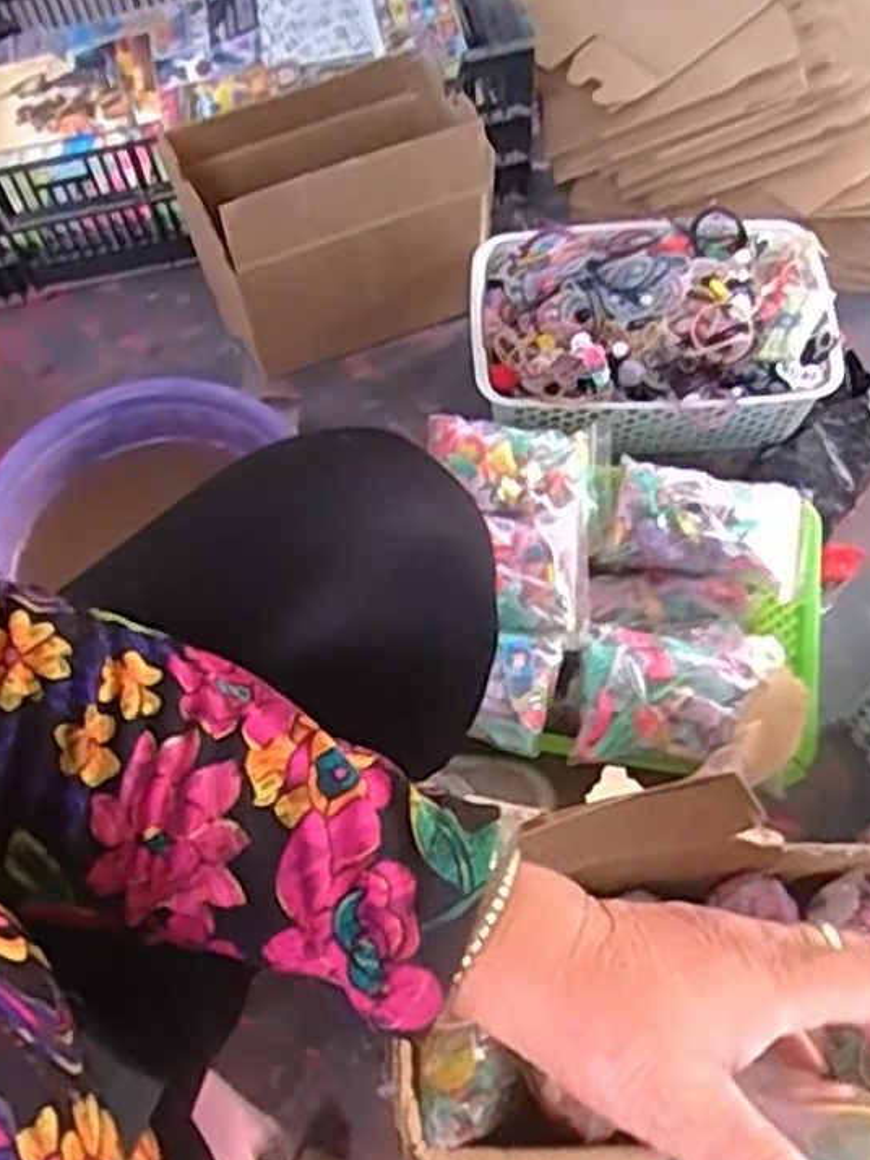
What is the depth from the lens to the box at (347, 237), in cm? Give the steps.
Opposite edges: (195, 255), (493, 151)
True size across the view ≈ 28.4 cm
Size in pixels = √((493 − 195)² + (255 − 151)²) = 316 px
Focal length ≈ 1030 px
Distance from the camera = focal length × true size / size in pixels = 1030 × 28.4 / 316 = 92.6 cm
